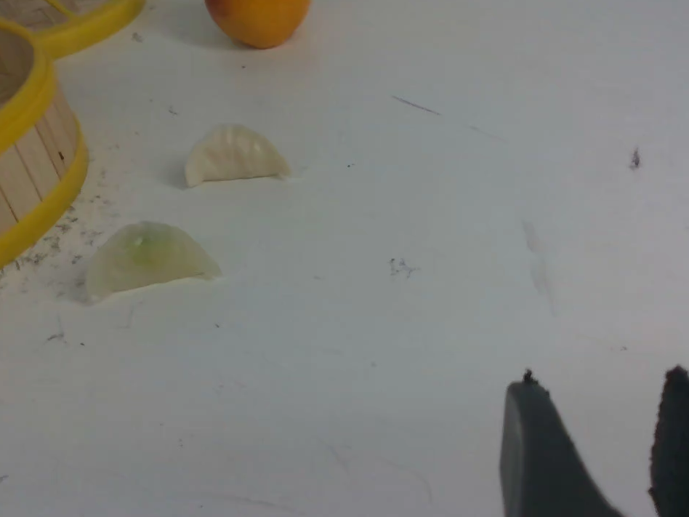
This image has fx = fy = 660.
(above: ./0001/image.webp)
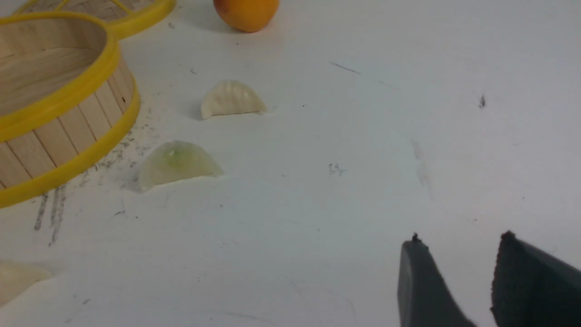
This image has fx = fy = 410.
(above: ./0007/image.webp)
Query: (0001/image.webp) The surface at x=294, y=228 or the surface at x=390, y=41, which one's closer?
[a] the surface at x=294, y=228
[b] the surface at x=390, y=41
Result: [a] the surface at x=294, y=228
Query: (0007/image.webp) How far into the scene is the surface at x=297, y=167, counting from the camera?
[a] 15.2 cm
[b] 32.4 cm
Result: [b] 32.4 cm
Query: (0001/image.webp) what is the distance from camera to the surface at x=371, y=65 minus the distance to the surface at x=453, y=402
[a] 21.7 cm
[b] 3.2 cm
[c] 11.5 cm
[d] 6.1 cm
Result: [a] 21.7 cm
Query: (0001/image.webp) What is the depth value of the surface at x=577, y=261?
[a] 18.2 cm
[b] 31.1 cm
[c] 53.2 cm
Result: [b] 31.1 cm
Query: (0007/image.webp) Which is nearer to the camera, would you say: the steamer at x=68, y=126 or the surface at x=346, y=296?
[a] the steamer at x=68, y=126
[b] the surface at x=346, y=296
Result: [b] the surface at x=346, y=296
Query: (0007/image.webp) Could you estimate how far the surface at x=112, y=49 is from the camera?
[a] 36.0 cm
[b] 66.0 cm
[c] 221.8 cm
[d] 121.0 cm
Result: [a] 36.0 cm
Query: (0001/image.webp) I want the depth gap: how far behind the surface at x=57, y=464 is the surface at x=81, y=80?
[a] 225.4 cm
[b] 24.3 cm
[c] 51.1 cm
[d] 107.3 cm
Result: [b] 24.3 cm
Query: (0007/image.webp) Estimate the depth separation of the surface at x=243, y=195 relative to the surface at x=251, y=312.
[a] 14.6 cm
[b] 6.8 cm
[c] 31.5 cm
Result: [b] 6.8 cm
